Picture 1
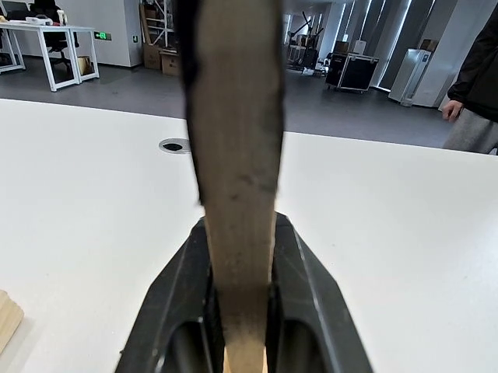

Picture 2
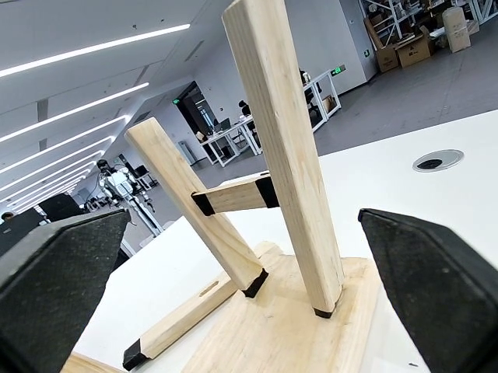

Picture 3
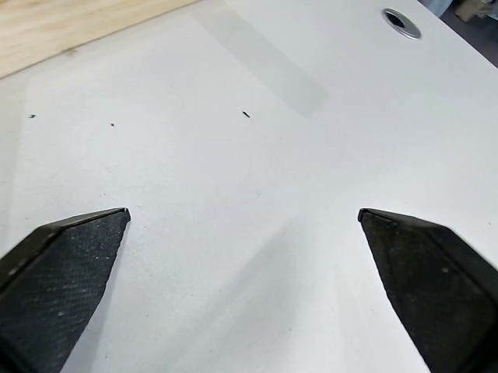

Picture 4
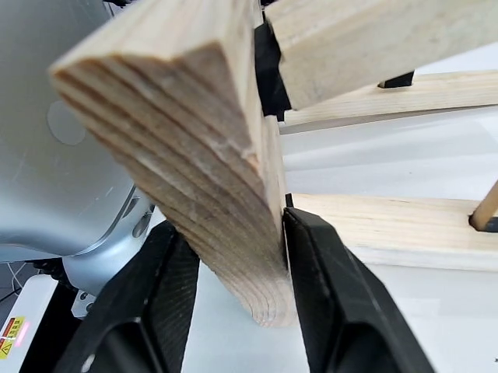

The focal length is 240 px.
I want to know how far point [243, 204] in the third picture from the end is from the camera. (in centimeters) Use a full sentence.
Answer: The distance from the camera to point [243, 204] in the third picture from the end is 20.5 centimeters.
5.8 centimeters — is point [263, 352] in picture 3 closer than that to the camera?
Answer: No.
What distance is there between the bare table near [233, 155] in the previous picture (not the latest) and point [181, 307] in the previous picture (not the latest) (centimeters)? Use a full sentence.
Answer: Measured point to point, the bare table near [233, 155] in the previous picture (not the latest) and point [181, 307] in the previous picture (not the latest) are 8.0 centimeters apart.
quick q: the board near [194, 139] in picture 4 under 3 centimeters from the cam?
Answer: No.
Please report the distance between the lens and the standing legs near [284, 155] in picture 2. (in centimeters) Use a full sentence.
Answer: The estimated depth of the standing legs near [284, 155] in picture 2 from the camera is 13.5 centimeters.
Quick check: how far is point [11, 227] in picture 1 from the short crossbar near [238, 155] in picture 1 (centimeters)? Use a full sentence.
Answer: The distance separating point [11, 227] in picture 1 and the short crossbar near [238, 155] in picture 1 is roughly 25.1 centimeters.
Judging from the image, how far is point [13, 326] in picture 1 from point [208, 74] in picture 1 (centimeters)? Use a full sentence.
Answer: The actual distance between point [13, 326] in picture 1 and point [208, 74] in picture 1 is close to 18.0 centimeters.
